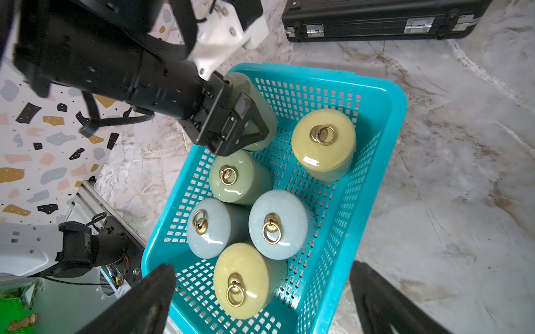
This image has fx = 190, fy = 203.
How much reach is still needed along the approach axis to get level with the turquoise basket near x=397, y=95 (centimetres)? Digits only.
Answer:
15.2
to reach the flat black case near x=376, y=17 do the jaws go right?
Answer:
yes
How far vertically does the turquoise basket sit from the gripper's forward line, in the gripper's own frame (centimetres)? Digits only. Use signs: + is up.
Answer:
+6.1
